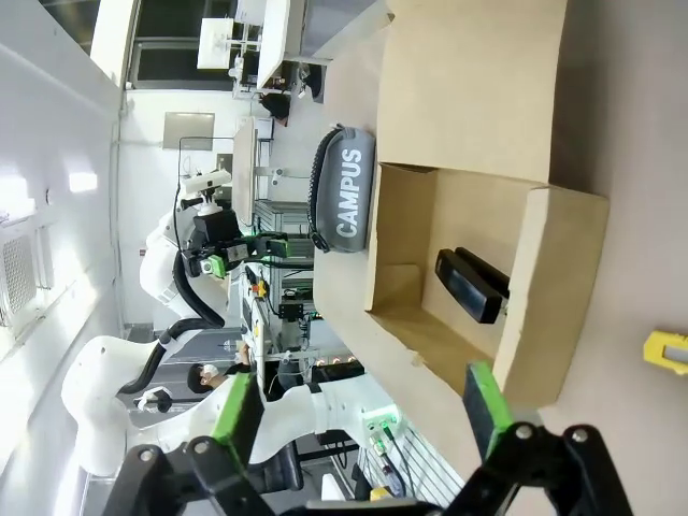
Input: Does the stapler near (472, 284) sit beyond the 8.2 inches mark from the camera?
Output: Yep
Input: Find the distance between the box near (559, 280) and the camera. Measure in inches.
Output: 9.7 inches
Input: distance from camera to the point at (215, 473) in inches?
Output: 3.5 inches
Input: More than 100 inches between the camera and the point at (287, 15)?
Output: Nope
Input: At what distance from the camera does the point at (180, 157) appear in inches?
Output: 212.0 inches
